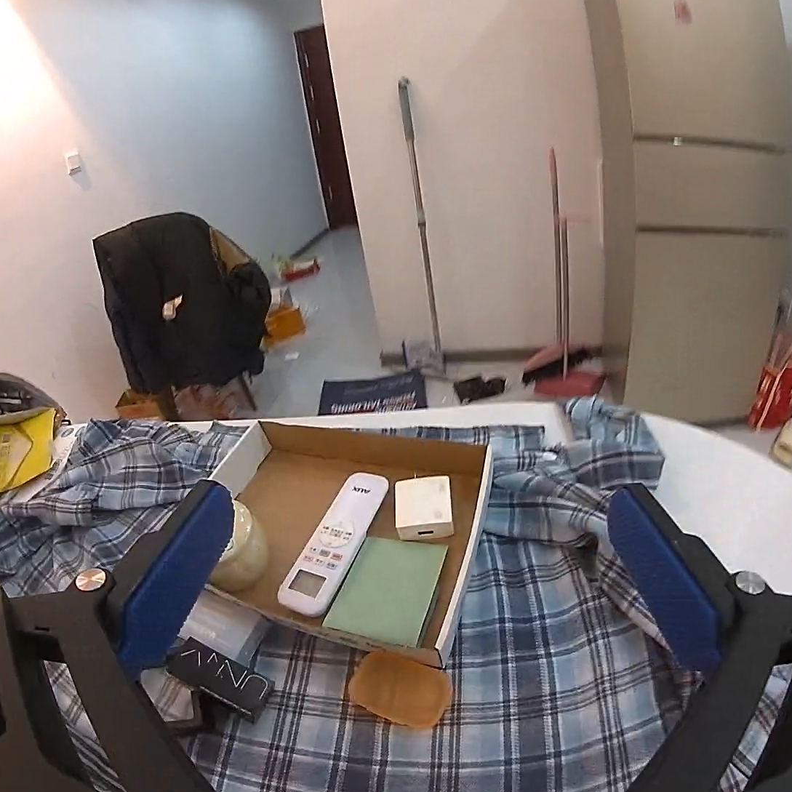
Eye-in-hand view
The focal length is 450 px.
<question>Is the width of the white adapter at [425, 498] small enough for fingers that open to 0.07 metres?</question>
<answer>Yes</answer>
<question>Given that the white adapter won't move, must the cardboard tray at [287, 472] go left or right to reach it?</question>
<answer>Right</answer>
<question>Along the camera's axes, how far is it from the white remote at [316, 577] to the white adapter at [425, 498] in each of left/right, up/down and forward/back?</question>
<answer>Right: 0.082 metres / up: 0.050 metres / forward: 0.049 metres</answer>
